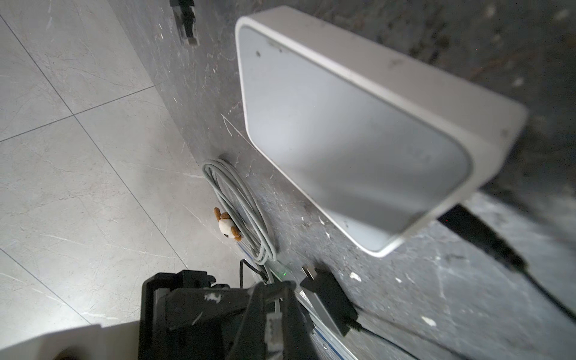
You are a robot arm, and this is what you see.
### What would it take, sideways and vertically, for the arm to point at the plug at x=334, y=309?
Right 5.7 cm, then down 10.2 cm

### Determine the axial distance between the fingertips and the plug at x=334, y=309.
5.8 cm

